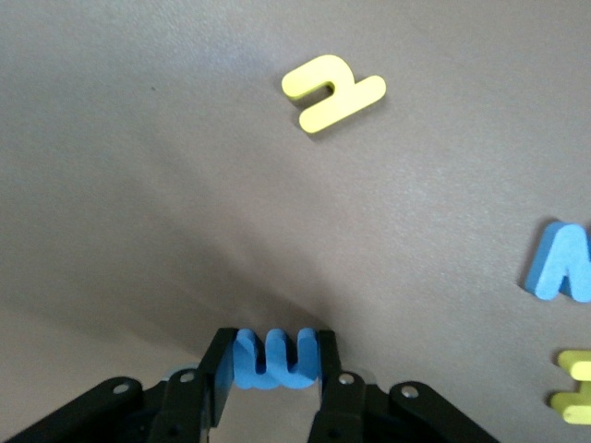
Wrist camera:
(1) Need depth of the spot at pixel <391, 186> from the camera.
Solution: 14.3 centimeters
(2) Guess how far the blue E-shaped letter at pixel <274, 359> is from the lens.
Solution: 15.0 centimeters
(3) Looking at this photo, what's the depth of the spot at pixel <71, 268>?
Solution: 15.2 centimeters
